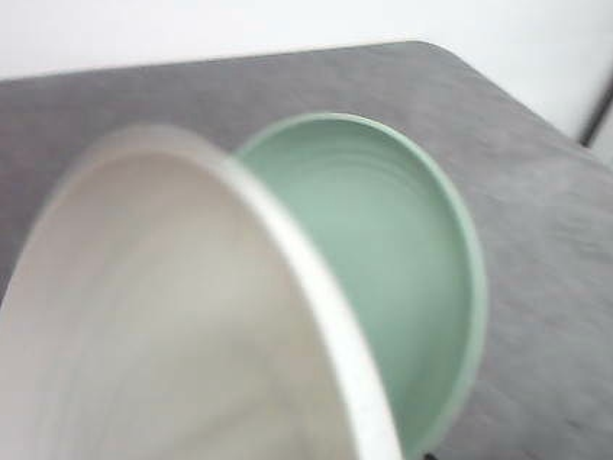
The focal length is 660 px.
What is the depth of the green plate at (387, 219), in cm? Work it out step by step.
True span ≈ 16.4 cm
Edge pixels: (314, 115), (467, 390)
Span in pixels = √((467 - 314)² + (390 - 115)²) = 315 px
Distance from the camera = focal length × true span / span in pixels = 660 × 16.4 / 315 = 34.4 cm
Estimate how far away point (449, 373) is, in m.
0.32
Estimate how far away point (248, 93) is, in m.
0.68
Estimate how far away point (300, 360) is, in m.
0.16
